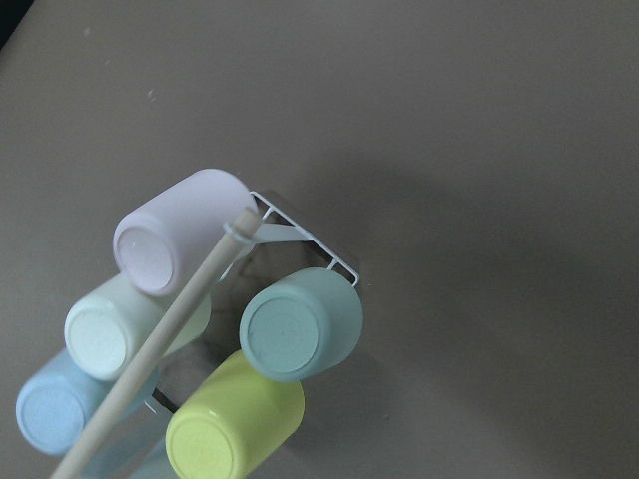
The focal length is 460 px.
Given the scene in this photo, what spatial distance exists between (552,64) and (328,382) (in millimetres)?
351

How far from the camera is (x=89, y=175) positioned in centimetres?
48.2

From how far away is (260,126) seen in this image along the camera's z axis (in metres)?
0.454

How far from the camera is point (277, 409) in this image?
12.12 inches

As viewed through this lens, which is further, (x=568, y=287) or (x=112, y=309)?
(x=568, y=287)

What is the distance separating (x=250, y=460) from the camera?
284 mm

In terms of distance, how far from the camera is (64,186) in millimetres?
487

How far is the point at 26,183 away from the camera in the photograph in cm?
49.4

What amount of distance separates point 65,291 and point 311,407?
28.0 cm

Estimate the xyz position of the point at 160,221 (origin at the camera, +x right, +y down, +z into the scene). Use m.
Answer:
(-0.101, -0.013, 0.294)

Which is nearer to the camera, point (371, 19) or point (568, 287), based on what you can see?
point (568, 287)

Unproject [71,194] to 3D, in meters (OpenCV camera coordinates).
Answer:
(-0.260, -0.050, 0.485)

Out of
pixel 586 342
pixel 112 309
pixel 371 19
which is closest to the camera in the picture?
pixel 112 309

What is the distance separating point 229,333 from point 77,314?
16.5 cm

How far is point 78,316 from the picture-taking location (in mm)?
307

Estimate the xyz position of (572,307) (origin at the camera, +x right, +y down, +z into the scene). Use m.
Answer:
(0.218, 0.057, 0.400)

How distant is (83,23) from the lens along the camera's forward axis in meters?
0.492

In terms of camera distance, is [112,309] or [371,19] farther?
[371,19]

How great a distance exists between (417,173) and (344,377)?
0.201 metres

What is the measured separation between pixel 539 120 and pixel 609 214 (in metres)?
0.101

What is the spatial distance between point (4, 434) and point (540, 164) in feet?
1.968

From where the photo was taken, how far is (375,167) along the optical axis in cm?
43.4

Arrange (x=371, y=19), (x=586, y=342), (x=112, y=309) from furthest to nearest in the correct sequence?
1. (x=371, y=19)
2. (x=586, y=342)
3. (x=112, y=309)
